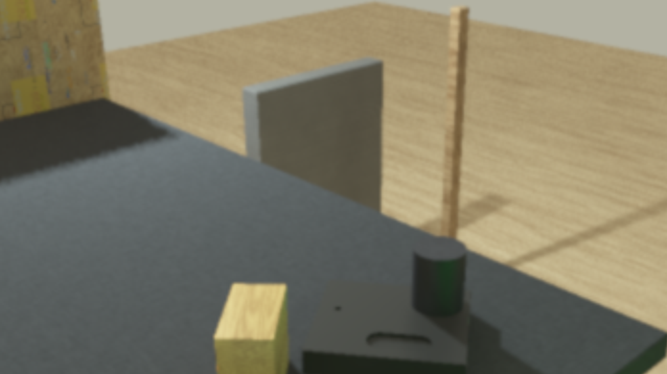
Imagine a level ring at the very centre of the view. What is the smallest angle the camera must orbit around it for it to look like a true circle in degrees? 67 degrees
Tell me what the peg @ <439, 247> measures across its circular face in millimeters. 49 mm
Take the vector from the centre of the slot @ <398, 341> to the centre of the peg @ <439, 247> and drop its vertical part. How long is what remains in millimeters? 75 mm
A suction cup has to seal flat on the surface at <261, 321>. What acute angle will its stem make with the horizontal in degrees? 90 degrees
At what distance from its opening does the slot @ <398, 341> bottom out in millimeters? 4 mm
